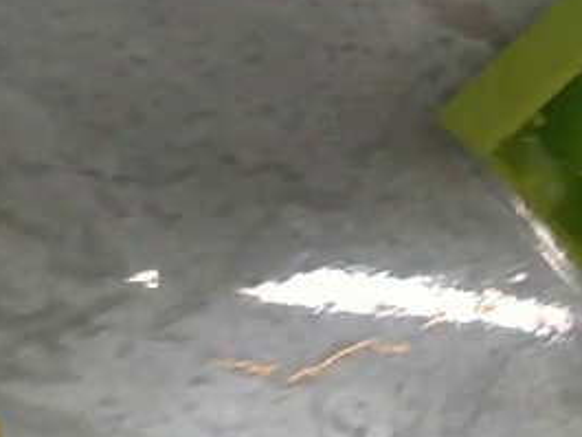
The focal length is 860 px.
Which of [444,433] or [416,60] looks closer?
[416,60]

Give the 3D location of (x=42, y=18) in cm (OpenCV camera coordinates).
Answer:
(-3.1, -2.5, 11.1)

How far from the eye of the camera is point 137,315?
12.7cm

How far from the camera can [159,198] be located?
0.398 ft

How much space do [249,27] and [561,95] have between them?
0.138 feet

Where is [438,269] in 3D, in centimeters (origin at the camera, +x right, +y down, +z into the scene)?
(2.3, 0.8, 13.1)

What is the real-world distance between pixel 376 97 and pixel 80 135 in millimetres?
40

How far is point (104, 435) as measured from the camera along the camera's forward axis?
0.13 metres

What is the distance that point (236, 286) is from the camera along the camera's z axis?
0.13 metres

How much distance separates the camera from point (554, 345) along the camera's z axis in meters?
0.14

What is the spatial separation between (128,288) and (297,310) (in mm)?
24

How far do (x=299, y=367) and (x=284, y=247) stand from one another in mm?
20

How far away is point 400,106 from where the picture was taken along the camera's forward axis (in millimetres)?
121

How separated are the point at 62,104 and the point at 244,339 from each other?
0.140 feet

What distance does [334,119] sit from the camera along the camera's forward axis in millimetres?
121

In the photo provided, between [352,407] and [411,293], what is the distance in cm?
2.1

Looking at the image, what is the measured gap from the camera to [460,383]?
139 millimetres

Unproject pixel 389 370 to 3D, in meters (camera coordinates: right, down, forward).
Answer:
(0.016, 0.023, 0.136)

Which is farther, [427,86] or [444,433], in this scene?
[444,433]

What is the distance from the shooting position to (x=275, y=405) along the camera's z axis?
0.443 feet
